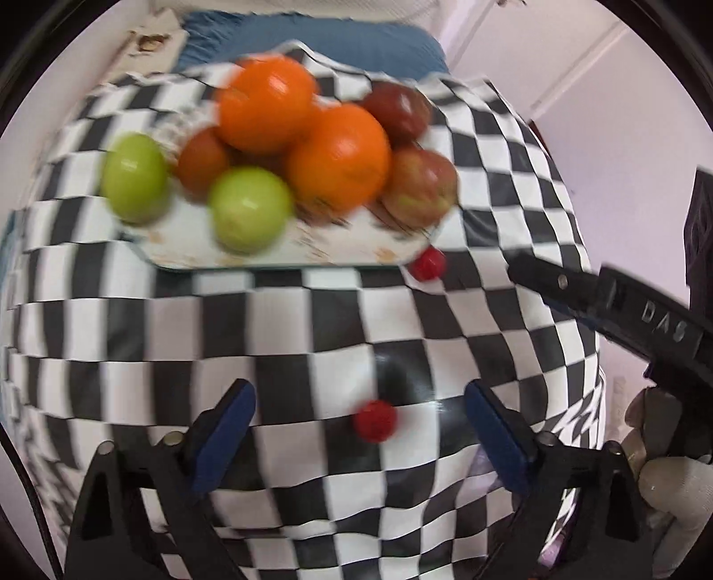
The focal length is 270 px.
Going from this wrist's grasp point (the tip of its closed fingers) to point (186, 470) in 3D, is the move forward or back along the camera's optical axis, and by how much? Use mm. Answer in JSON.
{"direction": "back", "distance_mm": 76}

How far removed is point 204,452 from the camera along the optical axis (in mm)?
64

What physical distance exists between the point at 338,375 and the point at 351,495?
3.41 inches

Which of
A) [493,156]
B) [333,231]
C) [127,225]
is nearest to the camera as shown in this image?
[127,225]

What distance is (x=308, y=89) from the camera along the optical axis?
0.389 ft

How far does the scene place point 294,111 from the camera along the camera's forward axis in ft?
0.40

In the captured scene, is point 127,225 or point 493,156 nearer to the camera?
point 127,225

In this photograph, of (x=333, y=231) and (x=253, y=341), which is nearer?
(x=253, y=341)

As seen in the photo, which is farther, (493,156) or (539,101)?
(539,101)

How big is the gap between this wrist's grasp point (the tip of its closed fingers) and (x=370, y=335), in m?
0.06

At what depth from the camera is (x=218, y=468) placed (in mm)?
69

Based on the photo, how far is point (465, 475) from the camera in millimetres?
178

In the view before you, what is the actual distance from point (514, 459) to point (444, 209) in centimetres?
17.8

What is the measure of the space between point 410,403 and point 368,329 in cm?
5.7

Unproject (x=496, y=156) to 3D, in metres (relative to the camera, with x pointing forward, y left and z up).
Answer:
(0.244, -0.154, 0.161)

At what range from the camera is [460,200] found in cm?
24.6

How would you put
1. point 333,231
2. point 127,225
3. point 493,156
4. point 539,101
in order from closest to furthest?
point 127,225 → point 333,231 → point 493,156 → point 539,101

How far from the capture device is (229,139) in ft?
0.41

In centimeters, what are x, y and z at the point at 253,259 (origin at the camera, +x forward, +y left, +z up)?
(17.4, 7.0, 2.9)

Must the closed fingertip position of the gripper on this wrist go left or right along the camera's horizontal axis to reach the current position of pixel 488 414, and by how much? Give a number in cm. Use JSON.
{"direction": "right", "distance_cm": 4.8}

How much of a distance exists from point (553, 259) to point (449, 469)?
0.23m

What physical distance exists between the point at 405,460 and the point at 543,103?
2380 millimetres

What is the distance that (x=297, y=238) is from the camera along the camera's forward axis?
0.652 ft

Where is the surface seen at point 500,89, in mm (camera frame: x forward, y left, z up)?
(1269, -993, 1484)

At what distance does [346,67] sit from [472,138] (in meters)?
0.18

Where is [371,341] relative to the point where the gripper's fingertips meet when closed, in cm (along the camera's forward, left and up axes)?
(5.1, -1.0, 0.9)

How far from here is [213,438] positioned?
0.232ft
